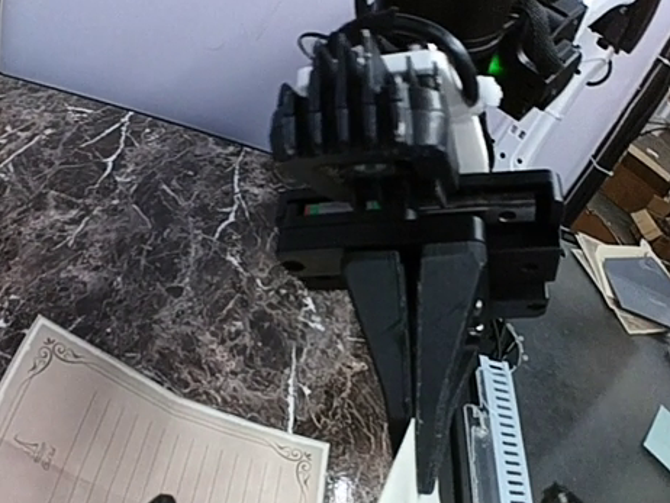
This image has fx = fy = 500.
Operator: Calculate the distance from the surface at column 609, row 61 to the surface at column 648, row 454. (Unit: mm) Number only.
Robot: 461
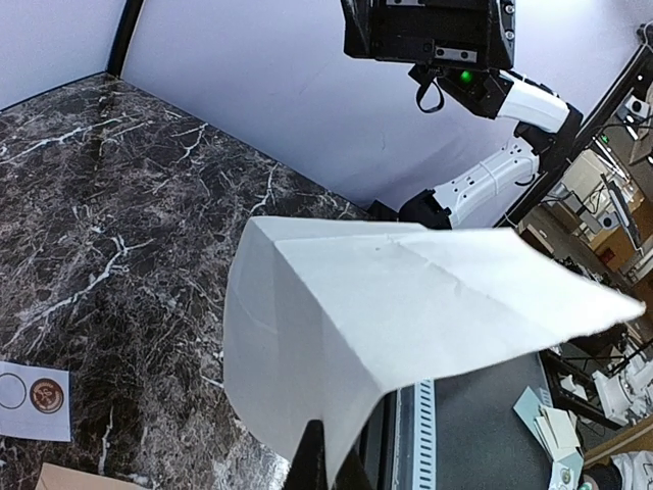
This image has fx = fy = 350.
Operator: Calculate the distance from the surface at column 142, row 427 to the surface at column 560, row 23. (Unit: mm) Number only.
Robot: 906
